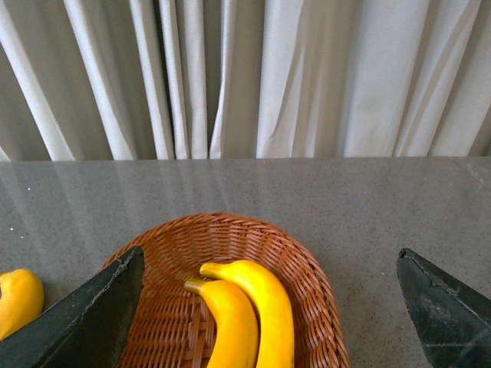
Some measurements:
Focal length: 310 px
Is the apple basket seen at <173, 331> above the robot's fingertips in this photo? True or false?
False.
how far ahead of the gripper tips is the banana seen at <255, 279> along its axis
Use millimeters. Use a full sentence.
Depth-wise, along the approach, the banana seen at <255, 279> lies in front of the fingers by 152 mm.
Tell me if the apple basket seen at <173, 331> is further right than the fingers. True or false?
false
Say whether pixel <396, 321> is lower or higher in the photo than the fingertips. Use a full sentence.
In the photo, pixel <396, 321> appears lower than the fingertips.
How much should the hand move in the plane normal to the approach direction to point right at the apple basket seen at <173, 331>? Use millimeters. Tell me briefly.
Move the gripper 82 mm left and 212 mm down.
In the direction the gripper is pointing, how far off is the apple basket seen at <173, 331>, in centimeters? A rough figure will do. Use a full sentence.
The remaining forward travel before the fingers are even with the apple basket seen at <173, 331> is 12 cm.
